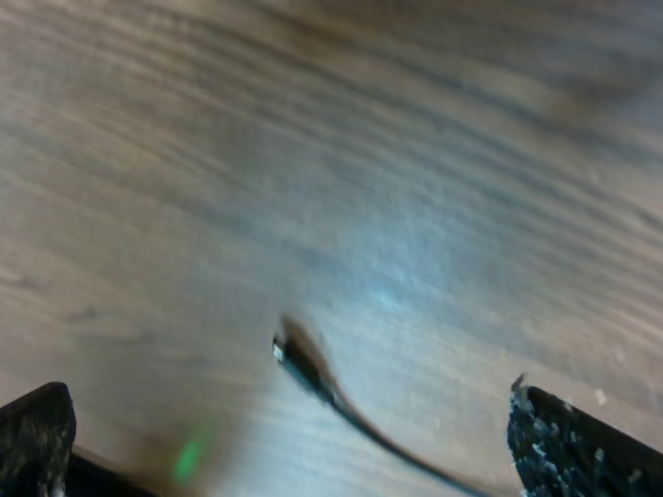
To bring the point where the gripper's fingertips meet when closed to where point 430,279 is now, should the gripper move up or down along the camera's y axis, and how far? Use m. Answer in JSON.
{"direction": "up", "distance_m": 0.024}

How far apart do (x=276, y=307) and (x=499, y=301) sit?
0.268ft

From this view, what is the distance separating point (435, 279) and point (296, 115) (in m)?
0.069

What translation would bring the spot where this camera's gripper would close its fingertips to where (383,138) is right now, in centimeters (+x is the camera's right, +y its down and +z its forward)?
(2.3, -6.5, 3.3)

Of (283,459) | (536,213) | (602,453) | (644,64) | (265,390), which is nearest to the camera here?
(602,453)

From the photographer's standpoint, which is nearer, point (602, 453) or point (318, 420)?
point (602, 453)

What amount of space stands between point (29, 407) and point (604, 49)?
139 mm

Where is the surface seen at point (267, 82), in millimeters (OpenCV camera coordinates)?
(-18, -47, 126)

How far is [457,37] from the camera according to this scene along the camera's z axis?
109 millimetres

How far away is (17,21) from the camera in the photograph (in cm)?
13.5

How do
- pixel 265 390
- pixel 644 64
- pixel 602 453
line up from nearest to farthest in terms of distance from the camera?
pixel 602 453
pixel 644 64
pixel 265 390

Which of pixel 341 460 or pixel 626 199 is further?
pixel 341 460

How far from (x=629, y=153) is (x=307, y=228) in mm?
90

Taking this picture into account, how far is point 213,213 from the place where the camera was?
15.9 cm

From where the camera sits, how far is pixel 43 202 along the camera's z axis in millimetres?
180

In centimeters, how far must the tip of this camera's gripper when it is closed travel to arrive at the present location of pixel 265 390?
12.6

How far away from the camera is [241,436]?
9.77 inches

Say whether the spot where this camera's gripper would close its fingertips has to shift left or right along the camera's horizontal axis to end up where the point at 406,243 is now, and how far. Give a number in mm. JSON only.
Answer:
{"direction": "right", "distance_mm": 33}

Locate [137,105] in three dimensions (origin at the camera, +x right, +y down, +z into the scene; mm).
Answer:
(-63, -47, 141)

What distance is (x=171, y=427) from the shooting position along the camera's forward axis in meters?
0.265

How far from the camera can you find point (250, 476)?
274 mm

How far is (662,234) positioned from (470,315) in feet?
0.188

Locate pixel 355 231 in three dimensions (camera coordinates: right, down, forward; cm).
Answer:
(0.7, -0.6, 14.8)

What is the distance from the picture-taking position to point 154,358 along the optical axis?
8.89 inches

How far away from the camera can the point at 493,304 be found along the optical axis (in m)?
0.150

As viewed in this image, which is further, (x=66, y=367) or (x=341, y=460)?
(x=66, y=367)

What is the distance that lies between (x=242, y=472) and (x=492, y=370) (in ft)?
0.601
